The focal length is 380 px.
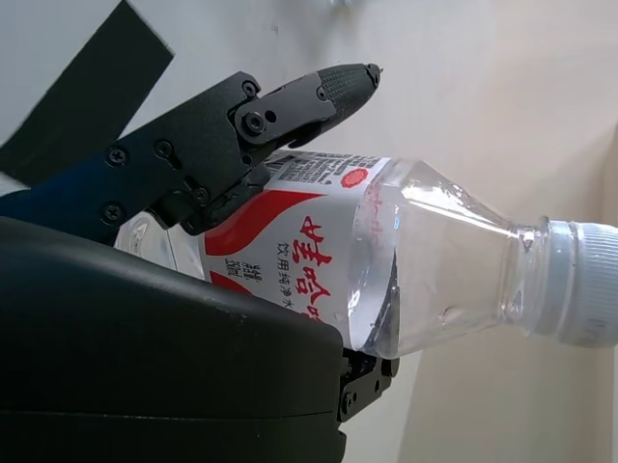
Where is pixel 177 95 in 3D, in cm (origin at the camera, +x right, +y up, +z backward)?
(-6.6, 6.5, -17.8)

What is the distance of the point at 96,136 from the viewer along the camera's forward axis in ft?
0.500

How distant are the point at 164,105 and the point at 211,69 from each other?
3.6 centimetres

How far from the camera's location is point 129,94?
0.528ft

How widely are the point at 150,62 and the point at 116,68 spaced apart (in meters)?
0.016

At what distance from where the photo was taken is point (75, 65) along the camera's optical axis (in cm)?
14.5

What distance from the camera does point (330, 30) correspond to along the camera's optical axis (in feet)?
0.931

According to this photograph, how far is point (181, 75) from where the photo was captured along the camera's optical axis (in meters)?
0.180

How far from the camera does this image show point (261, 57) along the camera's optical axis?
223mm

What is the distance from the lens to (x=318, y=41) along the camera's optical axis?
0.270m

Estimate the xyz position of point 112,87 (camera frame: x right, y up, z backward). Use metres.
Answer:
(-0.084, 0.060, -0.155)

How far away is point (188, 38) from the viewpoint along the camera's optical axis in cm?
18.1
